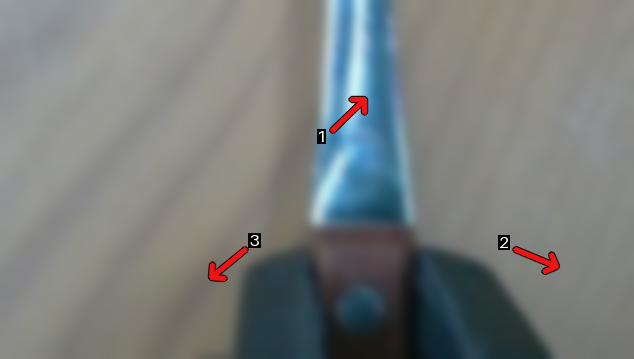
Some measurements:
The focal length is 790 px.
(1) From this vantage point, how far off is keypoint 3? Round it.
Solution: about 11 centimetres
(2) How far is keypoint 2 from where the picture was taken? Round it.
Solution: about 12 centimetres
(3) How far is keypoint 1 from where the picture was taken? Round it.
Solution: about 10 centimetres
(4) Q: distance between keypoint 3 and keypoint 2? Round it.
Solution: about 5 centimetres
